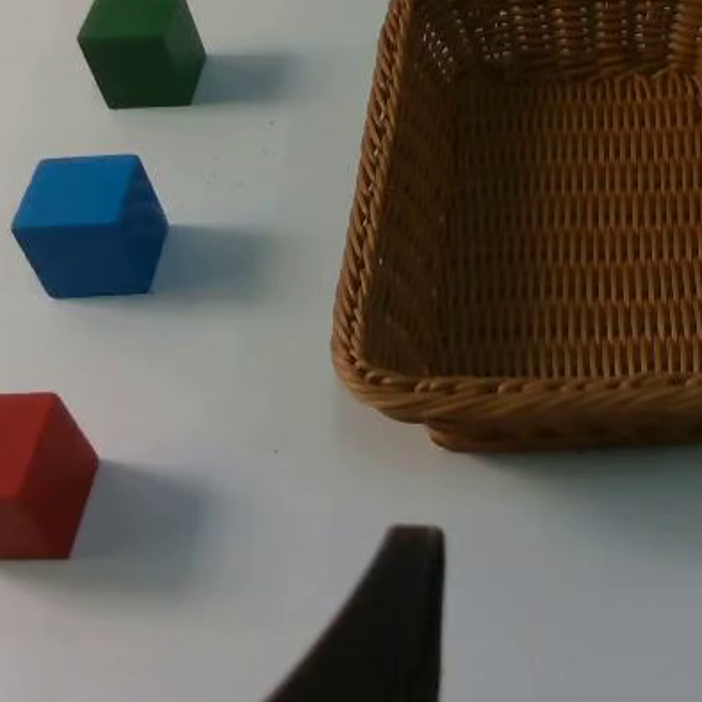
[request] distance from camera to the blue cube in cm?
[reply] 50.7 cm.
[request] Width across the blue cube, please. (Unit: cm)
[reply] 7.6 cm.
